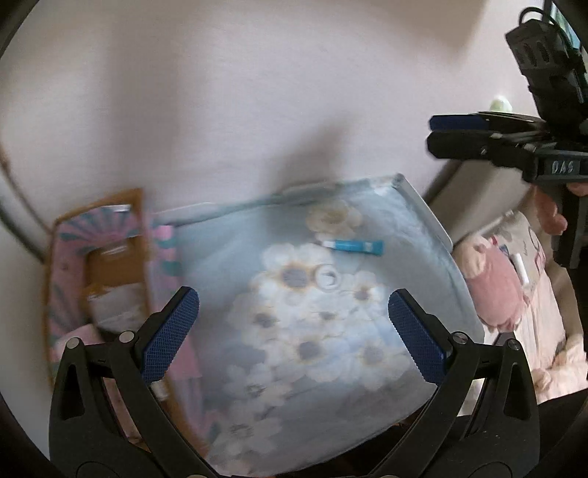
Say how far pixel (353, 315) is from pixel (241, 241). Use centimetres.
21.6
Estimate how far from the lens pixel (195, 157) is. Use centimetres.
27.6
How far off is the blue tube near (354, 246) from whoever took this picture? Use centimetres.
38.4
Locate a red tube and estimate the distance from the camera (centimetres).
No red tube in this image
